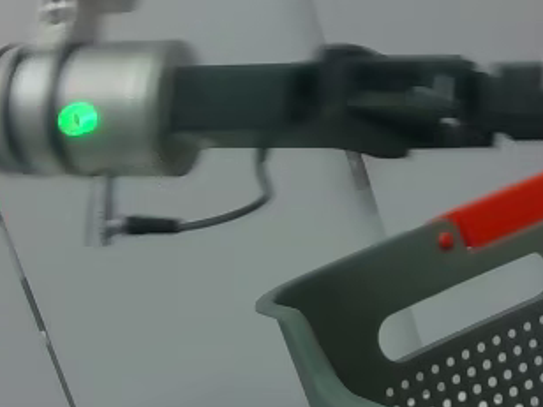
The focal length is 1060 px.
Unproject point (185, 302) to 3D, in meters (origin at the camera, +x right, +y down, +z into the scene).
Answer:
(-0.071, 0.082, 0.878)

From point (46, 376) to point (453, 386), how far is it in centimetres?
38.9

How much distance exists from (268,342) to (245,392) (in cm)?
4.6

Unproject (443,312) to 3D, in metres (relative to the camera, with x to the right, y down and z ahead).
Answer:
(0.143, 0.091, 0.890)

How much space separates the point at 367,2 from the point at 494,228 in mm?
294

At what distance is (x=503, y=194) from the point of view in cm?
59.6

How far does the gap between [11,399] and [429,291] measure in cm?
41.0

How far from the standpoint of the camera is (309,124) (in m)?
0.465

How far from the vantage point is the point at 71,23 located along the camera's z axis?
498 mm

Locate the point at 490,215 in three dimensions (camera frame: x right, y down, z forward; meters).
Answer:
(0.121, 0.007, 0.593)

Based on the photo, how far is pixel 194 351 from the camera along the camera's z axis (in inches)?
34.78

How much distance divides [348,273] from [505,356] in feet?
0.360

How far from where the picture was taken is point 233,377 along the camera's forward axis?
0.895 m

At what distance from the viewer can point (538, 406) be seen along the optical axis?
1.964ft

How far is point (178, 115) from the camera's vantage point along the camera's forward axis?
1.561ft

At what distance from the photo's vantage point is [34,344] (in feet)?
2.770

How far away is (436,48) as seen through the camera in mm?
778

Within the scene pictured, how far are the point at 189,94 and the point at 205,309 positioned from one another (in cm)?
43.2
